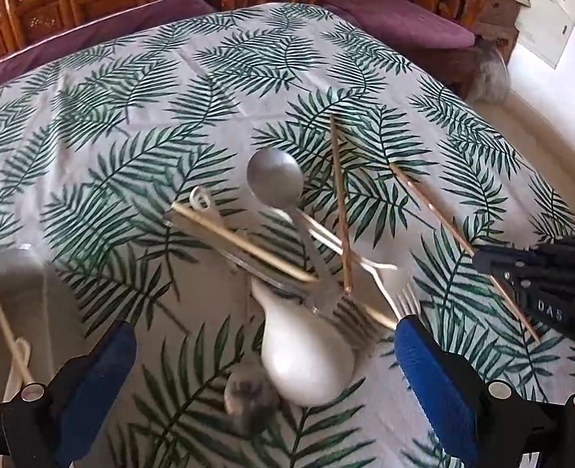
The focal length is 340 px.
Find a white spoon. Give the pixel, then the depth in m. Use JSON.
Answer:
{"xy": [305, 360], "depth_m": 0.176}

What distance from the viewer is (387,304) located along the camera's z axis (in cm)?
21.8

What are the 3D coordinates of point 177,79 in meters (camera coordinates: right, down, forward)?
(-0.134, -0.191, 0.371)

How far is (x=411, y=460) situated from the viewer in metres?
0.163

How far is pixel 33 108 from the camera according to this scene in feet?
1.097

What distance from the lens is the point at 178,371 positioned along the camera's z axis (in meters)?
0.186

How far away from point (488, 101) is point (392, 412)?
1739 millimetres

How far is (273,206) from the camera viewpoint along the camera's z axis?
0.840 feet

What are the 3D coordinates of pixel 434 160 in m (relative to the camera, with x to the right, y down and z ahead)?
(0.151, -0.074, 0.317)

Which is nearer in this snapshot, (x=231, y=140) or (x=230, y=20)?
(x=231, y=140)

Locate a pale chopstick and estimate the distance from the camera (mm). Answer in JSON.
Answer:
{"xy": [10, 338], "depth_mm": 166}

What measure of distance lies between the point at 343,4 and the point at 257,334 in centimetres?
98.1

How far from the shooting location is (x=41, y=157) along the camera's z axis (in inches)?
11.10

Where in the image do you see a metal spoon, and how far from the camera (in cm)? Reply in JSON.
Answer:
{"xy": [274, 178], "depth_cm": 25.8}

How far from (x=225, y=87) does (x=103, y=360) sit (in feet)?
1.132

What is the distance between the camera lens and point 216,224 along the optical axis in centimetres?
23.9

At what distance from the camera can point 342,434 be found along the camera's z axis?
17.3 cm

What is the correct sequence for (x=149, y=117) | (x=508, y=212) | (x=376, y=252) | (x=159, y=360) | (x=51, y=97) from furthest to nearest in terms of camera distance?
(x=51, y=97) → (x=149, y=117) → (x=508, y=212) → (x=376, y=252) → (x=159, y=360)

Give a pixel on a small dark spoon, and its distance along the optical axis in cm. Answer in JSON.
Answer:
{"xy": [247, 396], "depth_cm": 17.9}

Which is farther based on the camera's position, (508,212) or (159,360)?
(508,212)

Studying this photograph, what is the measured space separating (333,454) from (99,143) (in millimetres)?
334
